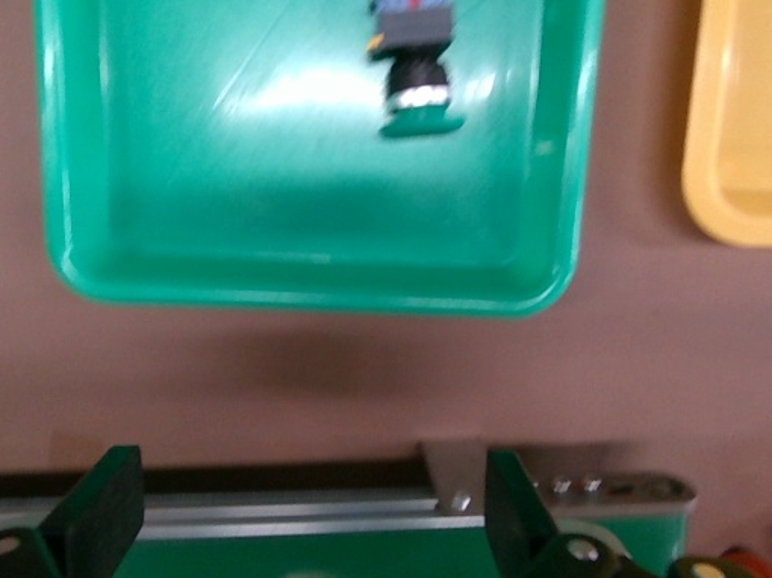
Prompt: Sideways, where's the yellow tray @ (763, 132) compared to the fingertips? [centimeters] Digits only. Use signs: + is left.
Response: -21.6

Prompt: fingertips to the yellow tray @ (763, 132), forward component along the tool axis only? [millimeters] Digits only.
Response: 139

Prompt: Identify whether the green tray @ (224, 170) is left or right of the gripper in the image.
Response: left

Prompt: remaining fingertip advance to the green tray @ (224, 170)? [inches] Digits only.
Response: 5.6

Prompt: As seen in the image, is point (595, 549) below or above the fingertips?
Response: below

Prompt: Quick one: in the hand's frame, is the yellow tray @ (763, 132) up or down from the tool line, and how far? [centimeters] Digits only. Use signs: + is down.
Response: -10.4

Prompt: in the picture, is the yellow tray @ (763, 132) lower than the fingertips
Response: no

